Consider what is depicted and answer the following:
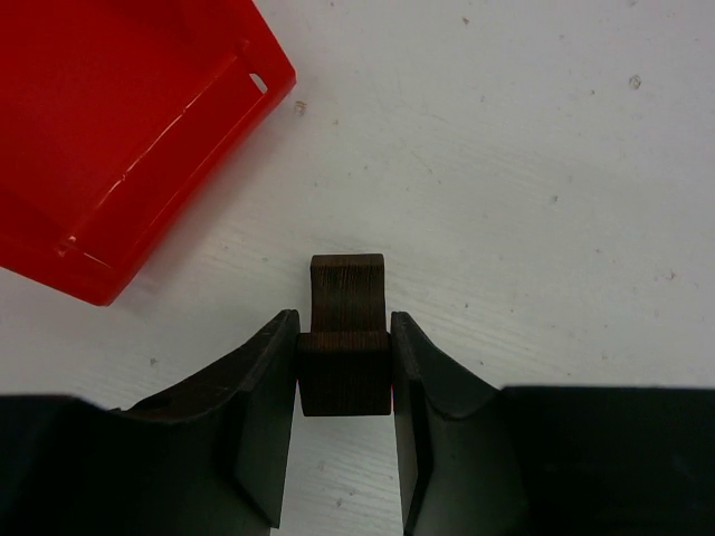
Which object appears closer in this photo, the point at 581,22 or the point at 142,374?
the point at 142,374

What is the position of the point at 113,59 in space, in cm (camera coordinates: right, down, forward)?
(-11.4, -9.6, 19.5)

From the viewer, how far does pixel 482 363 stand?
0.209m

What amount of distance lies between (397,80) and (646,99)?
14.1cm

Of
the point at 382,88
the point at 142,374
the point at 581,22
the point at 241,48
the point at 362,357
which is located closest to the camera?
the point at 362,357

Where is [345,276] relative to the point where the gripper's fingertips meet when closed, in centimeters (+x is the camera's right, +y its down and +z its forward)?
(0.1, -2.3, 0.8)

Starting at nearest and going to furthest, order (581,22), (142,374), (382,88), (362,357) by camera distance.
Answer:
(362,357) < (142,374) < (382,88) < (581,22)

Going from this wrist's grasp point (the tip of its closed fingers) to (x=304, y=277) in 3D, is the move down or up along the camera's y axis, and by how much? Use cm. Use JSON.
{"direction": "up", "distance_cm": 2.2}

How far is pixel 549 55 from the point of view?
0.231 meters

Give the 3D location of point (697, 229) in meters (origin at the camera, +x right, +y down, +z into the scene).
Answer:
(0.181, -0.023, 0.234)

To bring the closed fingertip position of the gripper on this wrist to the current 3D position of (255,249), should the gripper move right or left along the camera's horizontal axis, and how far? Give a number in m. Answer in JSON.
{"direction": "left", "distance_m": 0.041}

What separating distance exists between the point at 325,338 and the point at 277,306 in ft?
0.201

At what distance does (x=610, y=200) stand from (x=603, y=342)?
74 mm

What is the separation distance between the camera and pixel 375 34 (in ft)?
0.713

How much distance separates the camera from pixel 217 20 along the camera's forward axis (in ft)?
0.505

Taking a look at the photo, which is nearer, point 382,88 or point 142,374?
point 142,374

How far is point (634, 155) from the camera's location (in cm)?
23.2

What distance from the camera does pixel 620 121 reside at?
233 mm

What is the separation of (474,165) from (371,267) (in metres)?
0.095

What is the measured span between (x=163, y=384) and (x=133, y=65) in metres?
0.144

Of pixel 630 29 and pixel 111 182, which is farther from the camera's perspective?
pixel 630 29

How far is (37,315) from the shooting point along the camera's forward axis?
18.1cm

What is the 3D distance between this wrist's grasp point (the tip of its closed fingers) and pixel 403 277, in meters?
0.068

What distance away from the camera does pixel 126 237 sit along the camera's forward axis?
6.35 inches

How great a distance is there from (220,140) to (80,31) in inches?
3.59

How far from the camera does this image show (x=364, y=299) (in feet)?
0.510

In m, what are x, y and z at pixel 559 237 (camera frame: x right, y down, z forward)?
(0.099, -0.017, 0.221)
